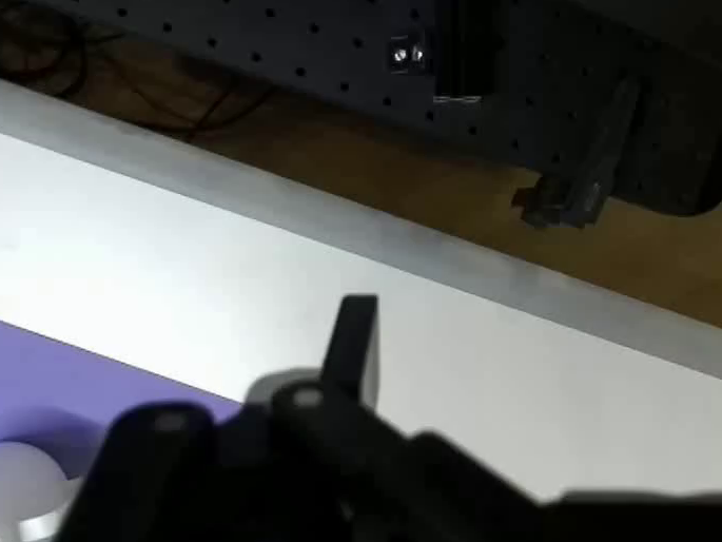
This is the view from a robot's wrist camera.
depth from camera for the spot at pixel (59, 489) 56.9 centimetres or so.
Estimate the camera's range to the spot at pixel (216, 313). Around 57.4 centimetres.
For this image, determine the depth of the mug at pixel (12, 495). It's 52.7 centimetres away.
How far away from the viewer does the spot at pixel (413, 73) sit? Depth: 52.8 centimetres.
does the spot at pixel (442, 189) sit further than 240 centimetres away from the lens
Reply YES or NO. NO
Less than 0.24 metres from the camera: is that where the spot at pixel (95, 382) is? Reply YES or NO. NO
